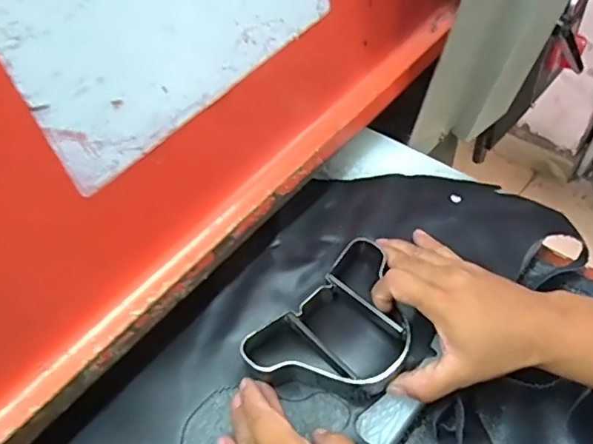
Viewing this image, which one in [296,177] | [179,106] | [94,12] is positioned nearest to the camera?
[94,12]

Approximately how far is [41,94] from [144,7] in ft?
0.25

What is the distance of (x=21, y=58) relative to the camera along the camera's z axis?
26.6 centimetres

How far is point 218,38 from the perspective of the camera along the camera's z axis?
0.36m

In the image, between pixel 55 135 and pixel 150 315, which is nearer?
pixel 55 135

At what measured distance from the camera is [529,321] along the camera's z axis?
0.39 m

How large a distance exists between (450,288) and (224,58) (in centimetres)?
23.0

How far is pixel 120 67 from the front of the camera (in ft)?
1.03

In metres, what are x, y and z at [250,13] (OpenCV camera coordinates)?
(-0.031, -0.143, 0.377)

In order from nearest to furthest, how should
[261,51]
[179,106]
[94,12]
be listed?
[94,12], [179,106], [261,51]

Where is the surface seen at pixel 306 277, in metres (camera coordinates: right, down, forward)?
(0.009, 0.049, 0.486)

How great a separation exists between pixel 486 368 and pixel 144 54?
310mm

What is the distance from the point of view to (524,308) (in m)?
0.40

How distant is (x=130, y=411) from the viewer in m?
0.42

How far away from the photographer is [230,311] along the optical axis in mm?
473

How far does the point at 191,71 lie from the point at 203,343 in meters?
0.22

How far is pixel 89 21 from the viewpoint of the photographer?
28.4 centimetres

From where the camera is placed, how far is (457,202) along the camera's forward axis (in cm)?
52.5

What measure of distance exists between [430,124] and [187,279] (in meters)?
0.34

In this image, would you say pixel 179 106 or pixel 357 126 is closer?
pixel 179 106

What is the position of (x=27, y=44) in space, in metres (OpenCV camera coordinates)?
(-0.131, -0.086, 0.265)

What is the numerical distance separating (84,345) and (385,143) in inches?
14.22

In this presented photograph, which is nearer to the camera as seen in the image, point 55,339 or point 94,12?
point 94,12
